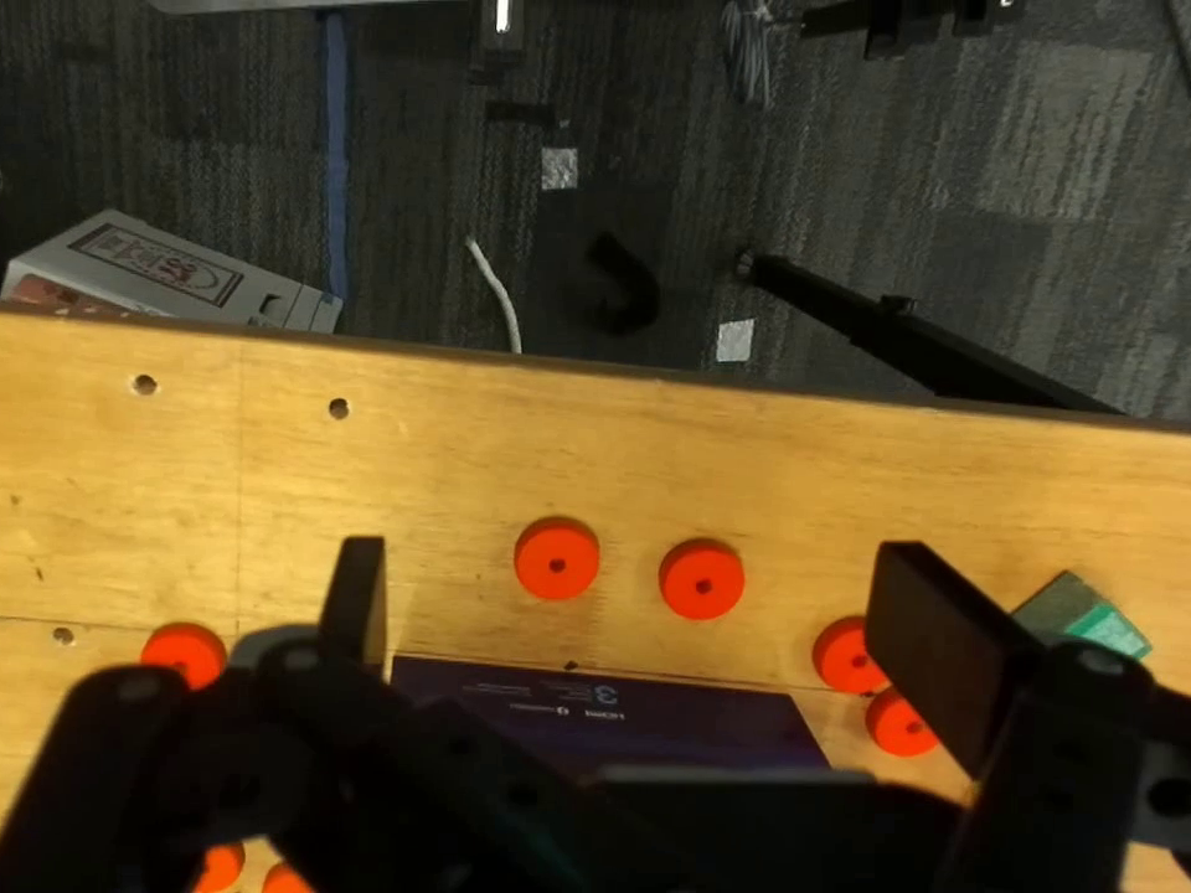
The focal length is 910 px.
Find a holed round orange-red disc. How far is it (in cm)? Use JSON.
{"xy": [553, 553], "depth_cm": 39.2}
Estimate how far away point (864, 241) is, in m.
1.222
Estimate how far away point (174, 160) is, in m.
1.157
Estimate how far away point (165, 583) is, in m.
0.404
